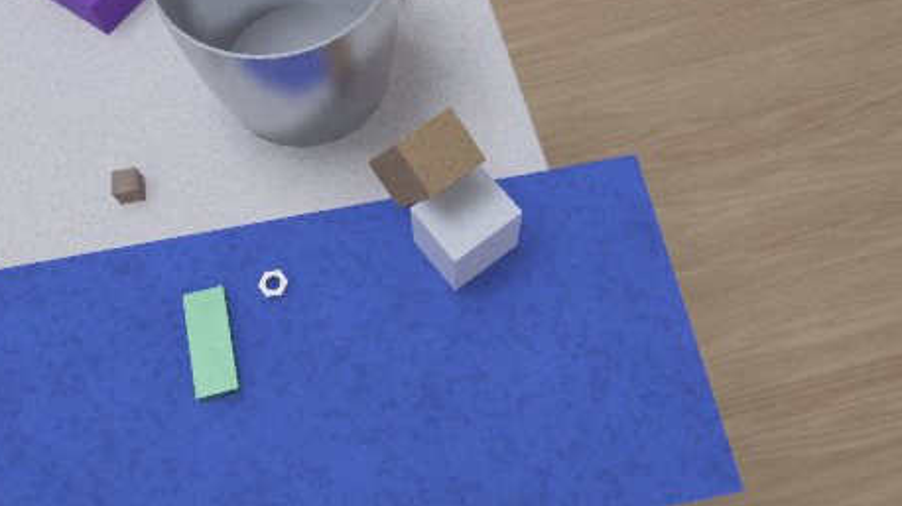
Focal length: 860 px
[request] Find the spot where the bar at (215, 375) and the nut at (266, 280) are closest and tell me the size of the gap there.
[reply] About 1 in.
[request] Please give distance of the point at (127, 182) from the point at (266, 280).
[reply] About 6 in.
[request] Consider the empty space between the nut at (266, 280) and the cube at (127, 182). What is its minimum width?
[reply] About 5 in.
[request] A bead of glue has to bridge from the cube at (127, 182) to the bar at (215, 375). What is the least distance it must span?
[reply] About 4 in.
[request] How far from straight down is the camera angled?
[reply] About 21 deg.
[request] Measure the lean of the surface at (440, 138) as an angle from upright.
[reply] About 65 deg.
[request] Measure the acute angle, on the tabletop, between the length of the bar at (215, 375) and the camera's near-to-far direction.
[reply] About 13 deg.
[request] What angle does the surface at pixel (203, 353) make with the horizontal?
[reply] About 0 deg.
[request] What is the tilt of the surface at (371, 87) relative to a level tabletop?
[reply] About 82 deg.
